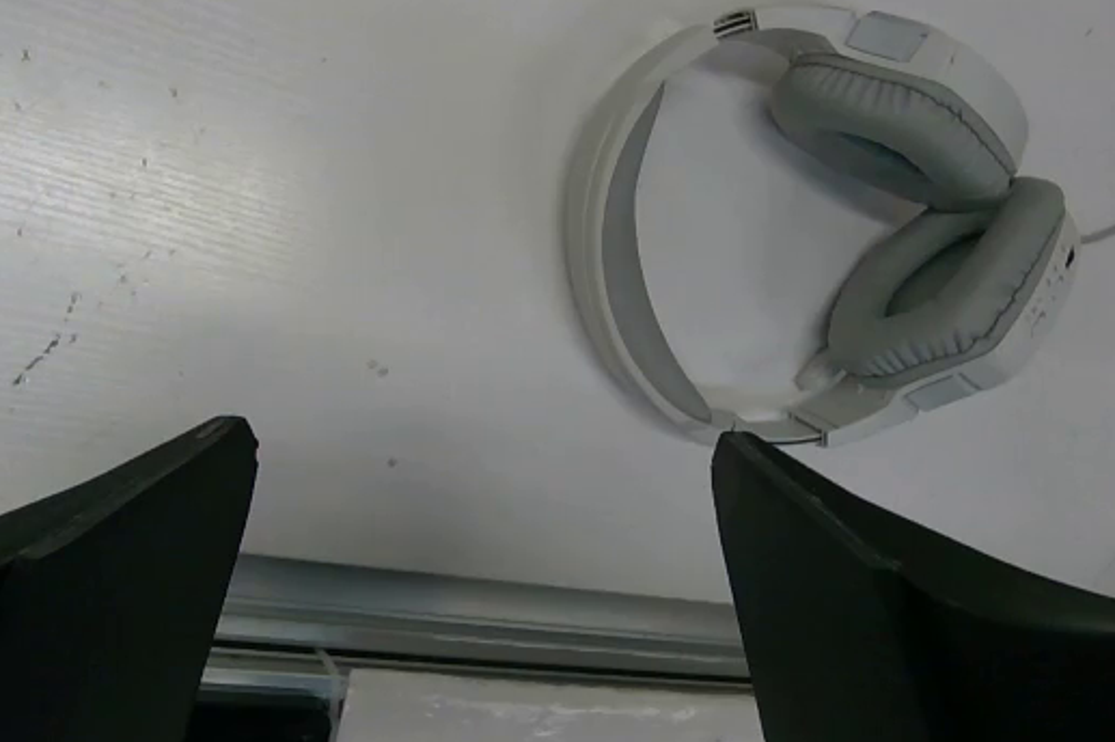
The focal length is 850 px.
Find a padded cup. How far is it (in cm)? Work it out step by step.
Position in the image: (898, 132)
Edge pixels: (779, 80), (1011, 179)
Span in pixels = sqrt((1011 - 779)**2 + (179 - 80)**2) = 252 px
Real span ~ 10.7 cm
Depth = focal length * real span / span in pixels = 850 * 10.7 / 252 = 36.1 cm
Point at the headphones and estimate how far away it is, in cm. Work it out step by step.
Position in the image: (952, 300)
Edge pixels: (578, 308), (1027, 135)
Span in pixels = sqrt((1027 - 578)**2 + (308 - 135)**2) = 481 px
Real span ~ 20.4 cm
Depth = focal length * real span / span in pixels = 850 * 20.4 / 481 = 36.0 cm
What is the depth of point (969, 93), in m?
0.333
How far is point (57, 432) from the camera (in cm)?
31.8
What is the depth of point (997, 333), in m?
0.338
